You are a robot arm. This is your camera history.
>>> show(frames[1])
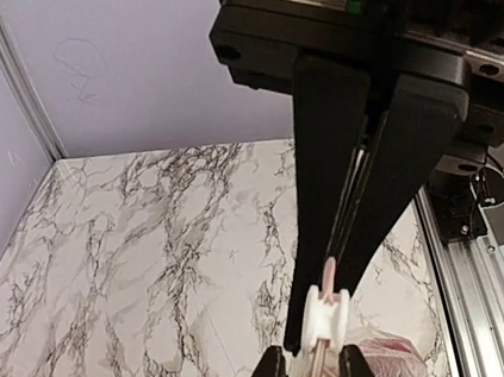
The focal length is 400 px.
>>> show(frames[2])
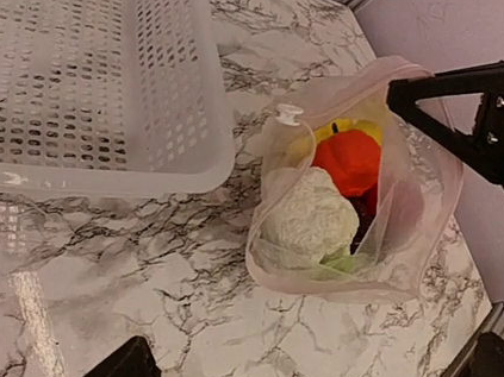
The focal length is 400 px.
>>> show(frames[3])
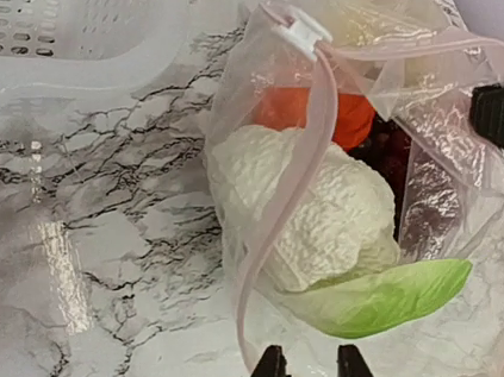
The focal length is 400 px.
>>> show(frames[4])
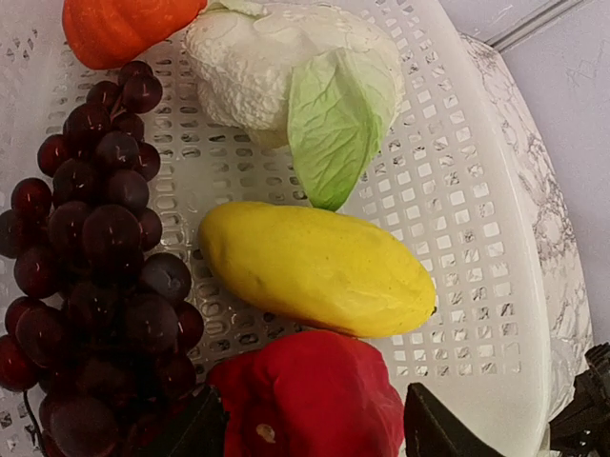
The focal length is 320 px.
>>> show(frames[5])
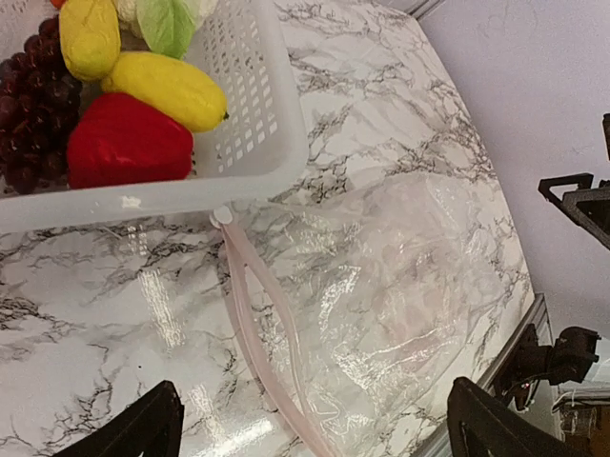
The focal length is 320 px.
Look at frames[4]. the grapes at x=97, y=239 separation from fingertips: 87 mm
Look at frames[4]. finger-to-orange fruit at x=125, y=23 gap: 170 mm
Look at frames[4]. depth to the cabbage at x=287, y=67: 115 mm
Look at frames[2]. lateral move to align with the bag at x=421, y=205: 69 mm to the right
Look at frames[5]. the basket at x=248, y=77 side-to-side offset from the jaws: 50 mm to the left
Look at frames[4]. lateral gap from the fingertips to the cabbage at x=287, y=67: 11 mm to the left
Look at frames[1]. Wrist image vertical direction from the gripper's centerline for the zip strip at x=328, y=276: up
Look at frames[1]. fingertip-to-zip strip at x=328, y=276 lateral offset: 4 mm to the right
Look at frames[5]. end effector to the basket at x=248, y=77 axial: 194 mm
